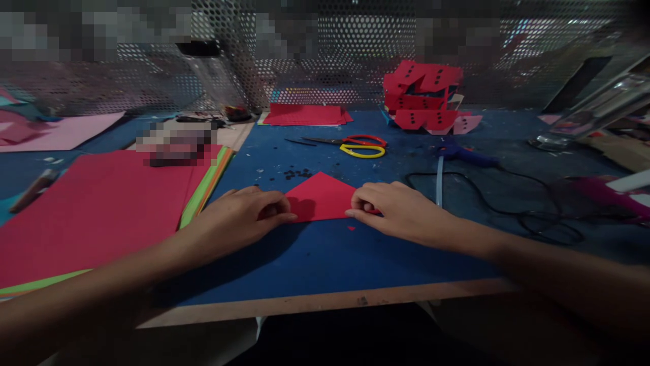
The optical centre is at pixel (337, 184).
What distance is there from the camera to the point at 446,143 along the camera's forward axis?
1.139 ft

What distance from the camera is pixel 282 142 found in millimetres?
376

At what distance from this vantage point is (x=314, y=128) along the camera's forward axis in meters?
0.431

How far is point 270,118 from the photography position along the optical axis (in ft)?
1.514

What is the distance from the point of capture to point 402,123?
386mm

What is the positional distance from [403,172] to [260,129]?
0.388 meters

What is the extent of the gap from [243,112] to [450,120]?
0.531 m

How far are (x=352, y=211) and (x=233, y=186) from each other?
211 millimetres

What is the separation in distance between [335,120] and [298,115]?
0.372ft

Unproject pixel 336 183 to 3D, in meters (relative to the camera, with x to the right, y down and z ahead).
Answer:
(-0.001, -0.002, 0.285)

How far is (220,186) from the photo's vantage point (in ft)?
0.896

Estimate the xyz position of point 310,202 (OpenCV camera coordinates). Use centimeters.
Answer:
(-4.3, 3.9, 25.4)

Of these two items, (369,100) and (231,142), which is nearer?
(231,142)

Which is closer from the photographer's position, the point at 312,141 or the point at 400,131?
the point at 312,141

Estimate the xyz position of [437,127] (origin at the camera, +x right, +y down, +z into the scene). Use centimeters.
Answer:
(23.7, -17.8, 37.9)

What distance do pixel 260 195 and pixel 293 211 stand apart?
0.222ft

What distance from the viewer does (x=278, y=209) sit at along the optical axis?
227 mm

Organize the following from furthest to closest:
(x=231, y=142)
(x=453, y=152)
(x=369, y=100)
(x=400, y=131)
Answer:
(x=369, y=100) → (x=400, y=131) → (x=231, y=142) → (x=453, y=152)

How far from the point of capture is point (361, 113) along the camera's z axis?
50.2 centimetres

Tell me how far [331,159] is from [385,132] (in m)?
0.205

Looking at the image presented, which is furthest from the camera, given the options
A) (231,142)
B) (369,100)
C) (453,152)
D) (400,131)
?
(369,100)

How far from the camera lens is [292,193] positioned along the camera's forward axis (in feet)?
0.877
